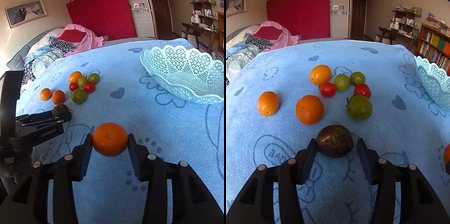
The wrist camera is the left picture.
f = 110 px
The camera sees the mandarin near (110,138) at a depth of 4.1 inches.
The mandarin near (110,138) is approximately 1.5 inches in width.
